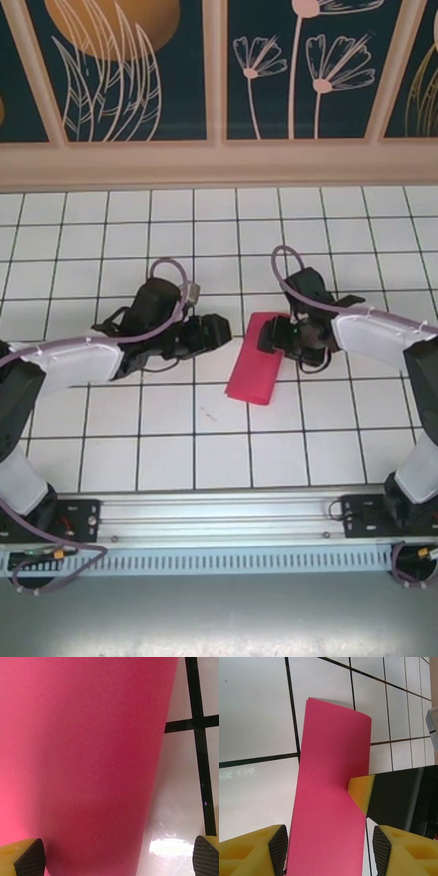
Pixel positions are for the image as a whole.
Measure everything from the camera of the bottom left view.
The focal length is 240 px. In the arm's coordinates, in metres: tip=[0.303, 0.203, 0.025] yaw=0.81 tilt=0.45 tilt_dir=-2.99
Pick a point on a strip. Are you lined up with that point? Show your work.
Strip: at (82, 745)
Going straight down, the gripper lands at: (124, 841)
Error right in the picture ≈ -0.014 m
Error up in the picture ≈ 0.039 m
Picture right, in the arm's axes = (cos(yaw), sin(yaw)) = (cos(0.81), sin(0.81)) = (0.689, 0.724)
Picture up, in the arm's axes = (-sin(yaw), cos(yaw)) = (-0.724, 0.689)
Move = error right · picture right + error up · picture up = -0.014 · (0.689, 0.724) + 0.039 · (-0.724, 0.689) = (-0.038, 0.017) m
Target = tip + move = (0.303, 0.203) + (-0.038, 0.017) = (0.265, 0.220) m
Distance to move = √((-0.038)² + 0.017²) = 0.042 m
Lined up (within 0.02 m)? 0.042 ≥ 0.02, so no
